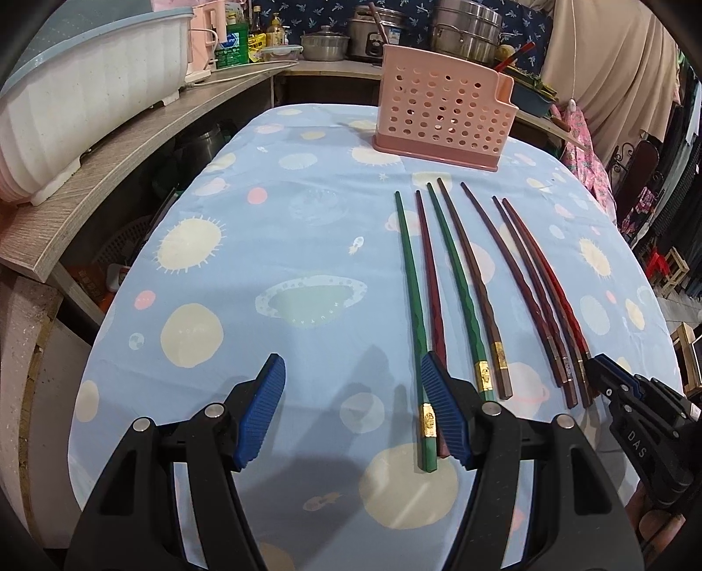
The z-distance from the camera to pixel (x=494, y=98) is 24.1 cm.
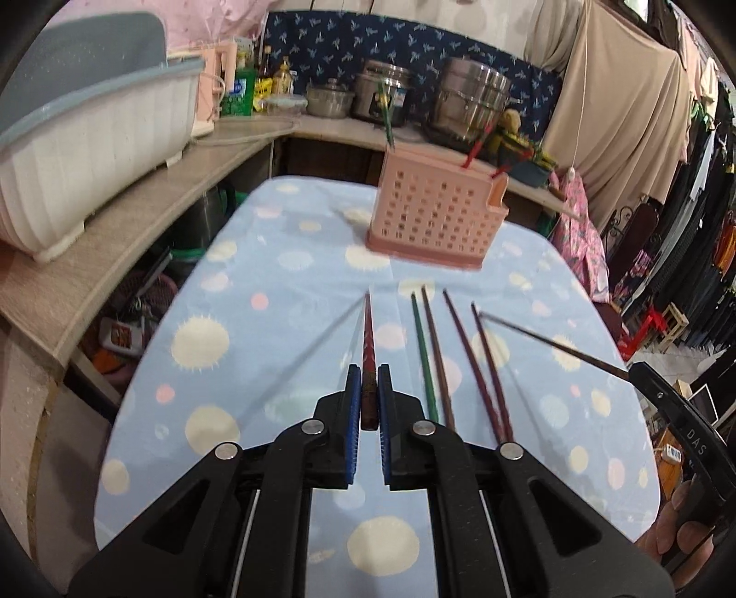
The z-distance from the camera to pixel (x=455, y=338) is 30.9 cm.
